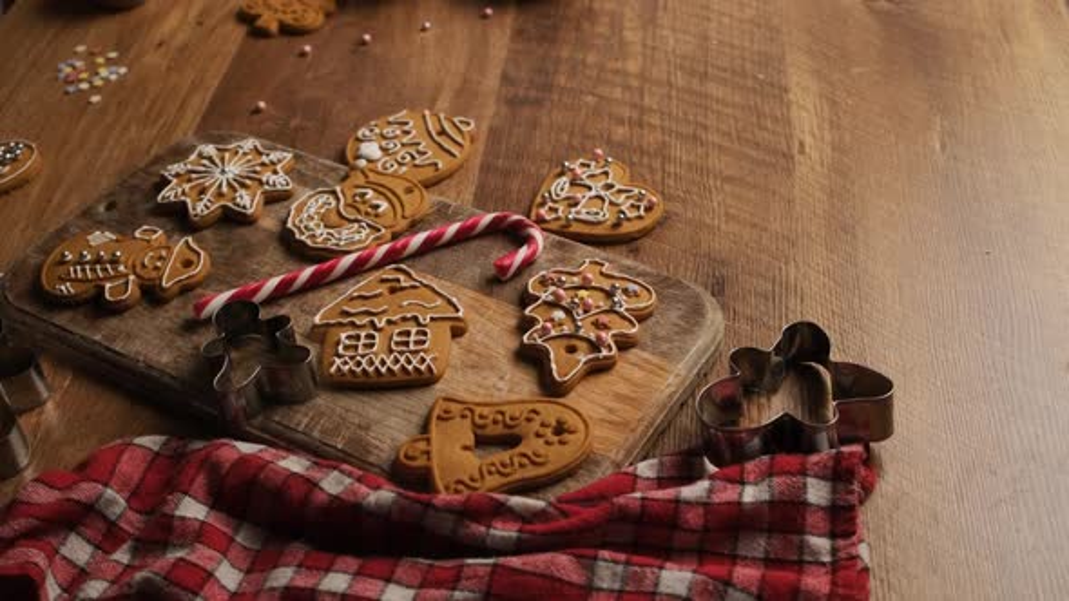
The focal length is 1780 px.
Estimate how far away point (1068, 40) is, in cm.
85.6
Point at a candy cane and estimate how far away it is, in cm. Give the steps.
Position in the image: (386, 256)
Endpoints: (194, 306), (539, 230)
Apparent size = √((539 − 194)² + (306 − 230)²) = 353 px
True size ≈ 13.8 cm
Depth = focal length × true size / apparent size = 1780 × 13.8 / 353 = 69.6 cm
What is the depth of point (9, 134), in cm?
81.0
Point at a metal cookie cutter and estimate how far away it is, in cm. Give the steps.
Position in the image: (792, 400)
Endpoints: (698, 413), (894, 388)
Apparent size = √((894 − 698)² + (413 − 388)²) = 198 px
True size ≈ 7.1 cm
Depth = focal length × true size / apparent size = 1780 × 7.1 / 198 = 63.8 cm
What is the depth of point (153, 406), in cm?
66.5
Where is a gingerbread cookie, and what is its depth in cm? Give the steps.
Position in the image: (495, 424)
Endpoints: (397, 457), (589, 435)
Apparent size = √((589 − 397)² + (457 − 435)²) = 193 px
True size ≈ 6.7 cm
Depth = focal length × true size / apparent size = 1780 × 6.7 / 193 = 61.8 cm
